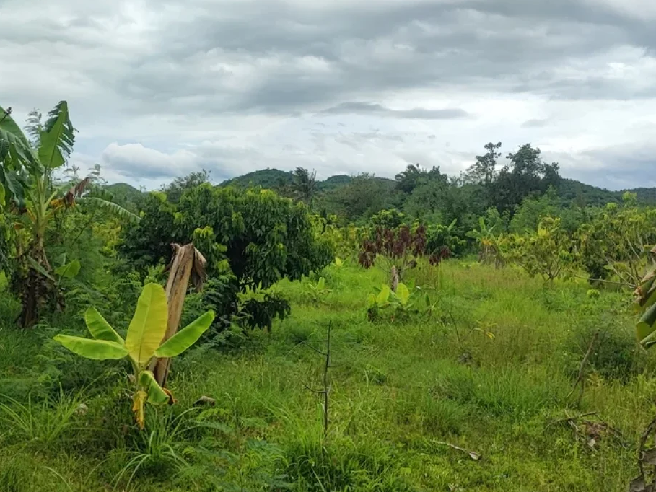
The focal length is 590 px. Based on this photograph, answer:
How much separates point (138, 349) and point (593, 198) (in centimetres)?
4298

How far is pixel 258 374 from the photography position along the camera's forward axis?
17.1 feet

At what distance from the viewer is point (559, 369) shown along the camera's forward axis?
5714mm

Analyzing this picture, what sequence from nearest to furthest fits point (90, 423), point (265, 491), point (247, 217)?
1. point (265, 491)
2. point (90, 423)
3. point (247, 217)

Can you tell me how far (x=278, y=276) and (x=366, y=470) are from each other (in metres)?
3.47

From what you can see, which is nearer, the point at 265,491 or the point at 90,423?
the point at 265,491

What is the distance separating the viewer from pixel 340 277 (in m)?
12.4

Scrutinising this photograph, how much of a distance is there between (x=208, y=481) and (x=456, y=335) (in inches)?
168

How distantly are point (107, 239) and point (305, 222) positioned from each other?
4.82 metres

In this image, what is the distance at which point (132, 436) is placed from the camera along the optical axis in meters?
3.83

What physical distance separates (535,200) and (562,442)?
98.8 ft

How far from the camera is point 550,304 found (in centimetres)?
966

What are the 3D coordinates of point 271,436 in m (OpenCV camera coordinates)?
(-0.39, 1.34, 4.11)

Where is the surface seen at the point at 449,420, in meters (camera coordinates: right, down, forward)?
(0.94, 1.34, 4.49)

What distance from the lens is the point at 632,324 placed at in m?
6.32

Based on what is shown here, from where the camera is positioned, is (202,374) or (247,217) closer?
(202,374)

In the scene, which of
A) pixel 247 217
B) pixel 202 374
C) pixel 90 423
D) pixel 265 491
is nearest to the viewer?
pixel 265 491

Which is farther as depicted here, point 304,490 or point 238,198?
point 238,198

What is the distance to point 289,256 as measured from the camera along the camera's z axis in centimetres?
688

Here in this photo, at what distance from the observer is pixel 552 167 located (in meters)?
40.0

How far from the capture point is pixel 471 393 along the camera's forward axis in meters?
5.02

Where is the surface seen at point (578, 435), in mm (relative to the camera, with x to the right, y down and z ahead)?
(1808, 1367, 4217)

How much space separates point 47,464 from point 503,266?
14.5 m
